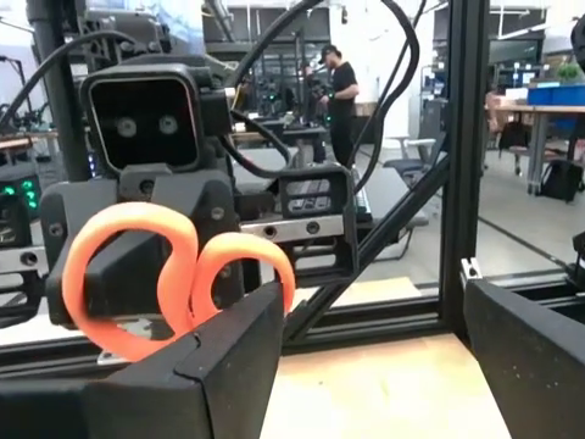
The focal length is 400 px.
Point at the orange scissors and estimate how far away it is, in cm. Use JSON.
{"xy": [189, 272], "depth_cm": 9.9}
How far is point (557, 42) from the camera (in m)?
4.932
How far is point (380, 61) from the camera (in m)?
4.864
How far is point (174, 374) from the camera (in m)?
0.059
